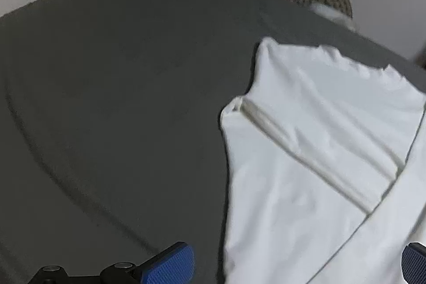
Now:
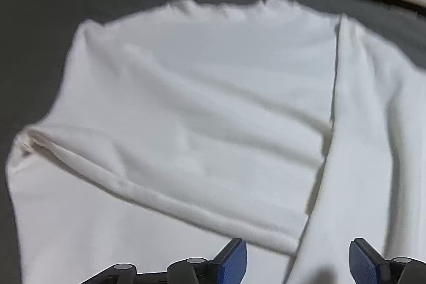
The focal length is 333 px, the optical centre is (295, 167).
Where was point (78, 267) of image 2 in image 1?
[265, 177]
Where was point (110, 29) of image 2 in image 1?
[283, 50]
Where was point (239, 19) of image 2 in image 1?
[366, 76]
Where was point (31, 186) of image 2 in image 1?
[238, 128]
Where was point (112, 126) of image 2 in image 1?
[290, 116]
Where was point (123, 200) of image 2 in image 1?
[292, 156]
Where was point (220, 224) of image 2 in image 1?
[340, 185]
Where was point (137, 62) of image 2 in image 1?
[304, 83]
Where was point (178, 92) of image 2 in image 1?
[327, 112]
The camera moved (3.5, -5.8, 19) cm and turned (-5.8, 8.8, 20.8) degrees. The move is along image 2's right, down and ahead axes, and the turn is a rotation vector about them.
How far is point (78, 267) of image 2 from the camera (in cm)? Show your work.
Match in image 1: (265, 177)
Lens distortion: too large to triangulate
Depth ≈ 14.7 cm
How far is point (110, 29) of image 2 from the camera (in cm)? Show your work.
Match in image 1: (283, 50)
Lens distortion: too large to triangulate
Depth ≈ 31.5 cm
